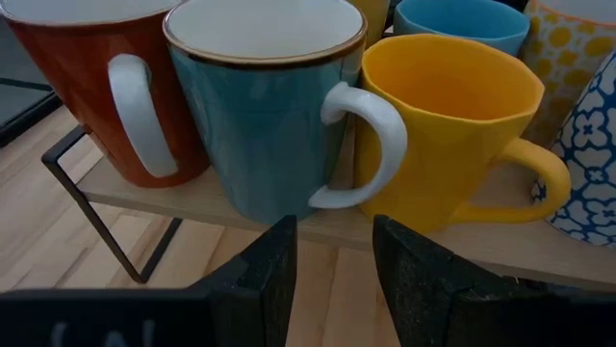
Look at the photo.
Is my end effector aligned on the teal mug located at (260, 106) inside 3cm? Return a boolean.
false
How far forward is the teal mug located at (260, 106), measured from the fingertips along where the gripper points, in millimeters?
34mm or so.
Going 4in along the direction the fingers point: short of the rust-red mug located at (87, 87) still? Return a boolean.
false
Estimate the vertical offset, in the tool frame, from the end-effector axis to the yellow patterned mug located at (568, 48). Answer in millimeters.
It's 65mm up in the gripper's frame.
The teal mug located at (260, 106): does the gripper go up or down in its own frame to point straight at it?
Move the gripper up.
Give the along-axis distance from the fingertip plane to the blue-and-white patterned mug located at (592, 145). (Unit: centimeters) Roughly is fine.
About 7cm along the axis.
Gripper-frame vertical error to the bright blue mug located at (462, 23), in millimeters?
It's 84mm up.
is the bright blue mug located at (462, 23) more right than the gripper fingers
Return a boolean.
true
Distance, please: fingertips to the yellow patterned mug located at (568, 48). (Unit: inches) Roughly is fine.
roughly 8in
